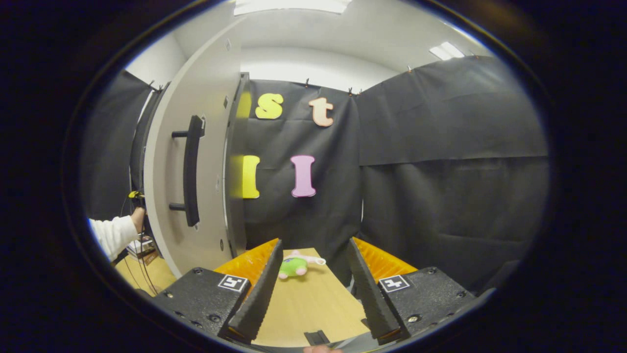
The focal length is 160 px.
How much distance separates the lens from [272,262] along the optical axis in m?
0.105

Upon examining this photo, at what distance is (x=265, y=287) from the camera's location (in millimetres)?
76

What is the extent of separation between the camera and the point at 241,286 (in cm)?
5.9

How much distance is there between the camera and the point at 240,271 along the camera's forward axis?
0.081 metres

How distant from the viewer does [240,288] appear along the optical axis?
2.25 inches

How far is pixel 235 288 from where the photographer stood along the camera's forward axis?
2.19 inches

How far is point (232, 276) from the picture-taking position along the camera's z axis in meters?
0.066

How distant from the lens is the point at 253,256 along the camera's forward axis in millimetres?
106

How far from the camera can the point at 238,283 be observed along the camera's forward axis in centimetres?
6.1
